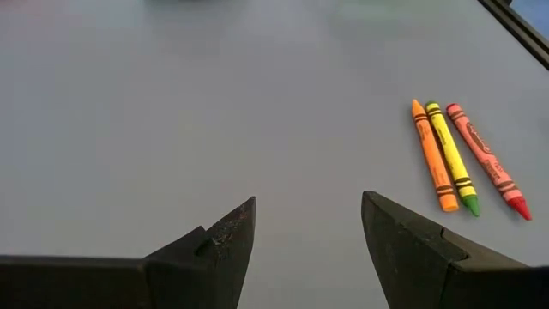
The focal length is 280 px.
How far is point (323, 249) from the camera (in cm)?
15.8
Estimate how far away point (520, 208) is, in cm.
16.0
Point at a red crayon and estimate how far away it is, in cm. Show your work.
Position in the image: (508, 189)
Edge pixels: (448, 105), (529, 219)
Size in pixels = √((529 - 448)² + (219 - 105)²) = 140 px
Physical size ≈ 9.0 cm
Depth = focal length × physical size / size in pixels = 280 × 9.0 / 140 = 18.0 cm
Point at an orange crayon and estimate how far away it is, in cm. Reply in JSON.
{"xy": [439, 174], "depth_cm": 17.3}
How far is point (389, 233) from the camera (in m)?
0.08
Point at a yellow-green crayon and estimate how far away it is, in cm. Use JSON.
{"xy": [464, 184], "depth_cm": 16.8}
